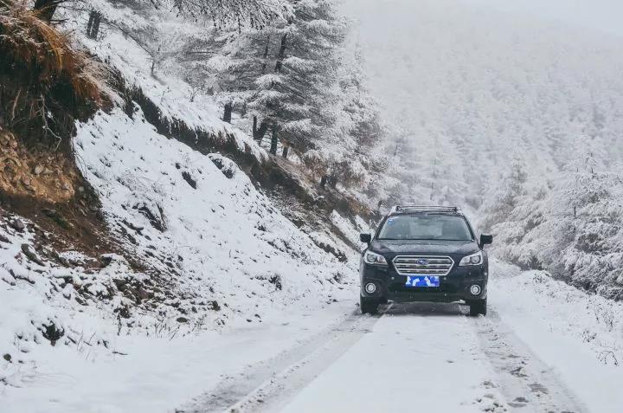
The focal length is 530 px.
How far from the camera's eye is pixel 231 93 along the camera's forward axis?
19.8 metres

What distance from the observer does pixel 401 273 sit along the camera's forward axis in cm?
866

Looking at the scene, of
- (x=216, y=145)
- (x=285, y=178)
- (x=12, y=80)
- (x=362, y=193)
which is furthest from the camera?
(x=362, y=193)

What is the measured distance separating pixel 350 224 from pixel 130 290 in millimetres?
21863

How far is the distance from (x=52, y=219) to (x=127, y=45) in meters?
41.6

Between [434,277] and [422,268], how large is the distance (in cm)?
24

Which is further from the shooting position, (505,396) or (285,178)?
(285,178)

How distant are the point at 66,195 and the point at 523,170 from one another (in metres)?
40.1

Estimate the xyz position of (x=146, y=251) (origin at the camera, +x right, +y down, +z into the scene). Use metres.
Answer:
(-2.48, 0.68, 7.93)

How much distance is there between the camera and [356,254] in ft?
77.6

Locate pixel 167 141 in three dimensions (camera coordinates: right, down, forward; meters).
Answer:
(-3.29, -1.48, 12.06)

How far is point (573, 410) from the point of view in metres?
4.12

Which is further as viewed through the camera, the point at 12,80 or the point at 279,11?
the point at 279,11

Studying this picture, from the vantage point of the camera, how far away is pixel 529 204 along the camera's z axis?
39.1 metres

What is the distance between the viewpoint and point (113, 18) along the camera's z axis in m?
24.5

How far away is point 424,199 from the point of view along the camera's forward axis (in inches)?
2958

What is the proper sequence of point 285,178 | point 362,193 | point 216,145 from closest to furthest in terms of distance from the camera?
1. point 216,145
2. point 285,178
3. point 362,193

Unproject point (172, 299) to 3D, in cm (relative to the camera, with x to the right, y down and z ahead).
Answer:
(-193, 128, 733)

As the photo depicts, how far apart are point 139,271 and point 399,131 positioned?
37706 mm

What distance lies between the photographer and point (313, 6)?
1967 centimetres

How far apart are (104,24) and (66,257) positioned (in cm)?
3706

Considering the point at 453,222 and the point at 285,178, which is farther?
the point at 285,178

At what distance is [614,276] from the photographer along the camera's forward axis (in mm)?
19594
